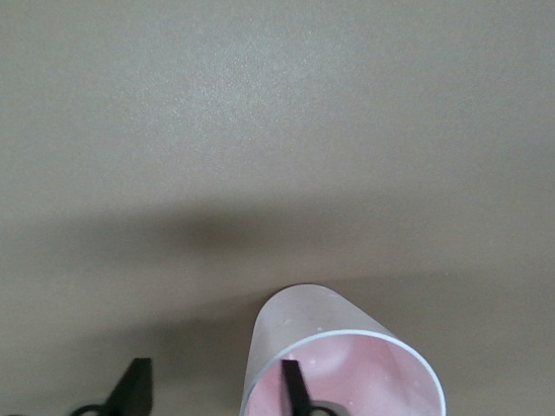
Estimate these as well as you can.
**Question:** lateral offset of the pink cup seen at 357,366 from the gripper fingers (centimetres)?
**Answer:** Right by 7.3 centimetres.

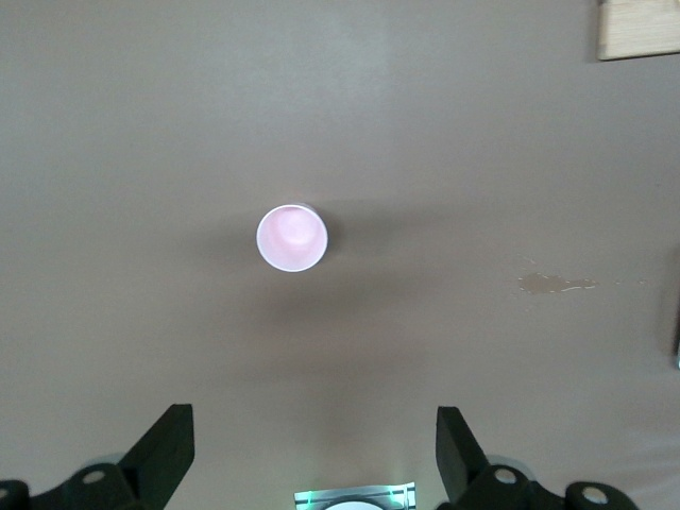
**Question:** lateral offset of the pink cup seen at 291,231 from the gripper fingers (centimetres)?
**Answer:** Left by 5.6 centimetres.

